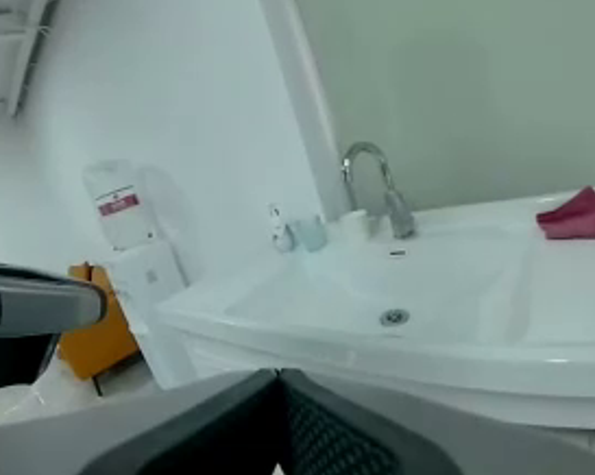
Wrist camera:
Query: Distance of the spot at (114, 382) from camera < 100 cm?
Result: Nope
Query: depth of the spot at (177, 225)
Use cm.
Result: ~154.6 cm
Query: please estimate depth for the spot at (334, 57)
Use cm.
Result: ~95.7 cm
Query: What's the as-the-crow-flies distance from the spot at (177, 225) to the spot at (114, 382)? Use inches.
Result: ~49.8 in
